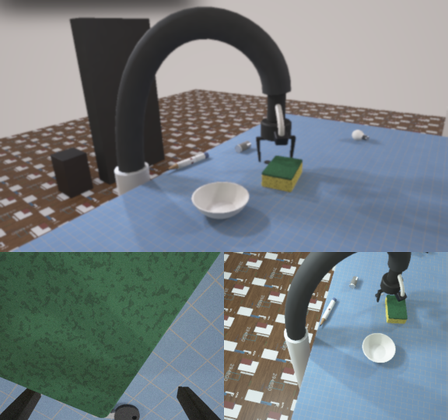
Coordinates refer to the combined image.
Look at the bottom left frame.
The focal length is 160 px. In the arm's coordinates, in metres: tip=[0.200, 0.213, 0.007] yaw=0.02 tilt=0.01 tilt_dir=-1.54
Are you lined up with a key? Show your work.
Key: at (124, 415)
Going straight down, the gripper lands at: (109, 369)
Error right in the picture ≈ 0.012 m
Error up in the picture ≈ -0.039 m
Picture right, in the arm's axes = (cos(yaw), sin(yaw)) = (cos(0.02), sin(0.02)) = (1.000, 0.020)
Picture up, in the arm's axes = (-sin(yaw), cos(yaw)) = (-0.020, 1.000)
Move = error right × picture right + error up × picture up = 0.012 × (1.000, 0.020) + (-0.039) × (-0.020, 1.000) = (0.013, -0.039) m
Target = tip + move = (0.200, 0.213) + (0.013, -0.039) = (0.213, 0.174) m
Length of the move = √(0.013² + (-0.039)²) = 0.041 m
Lined up (within 0.02 m)? 0.041 ≥ 0.02, so no
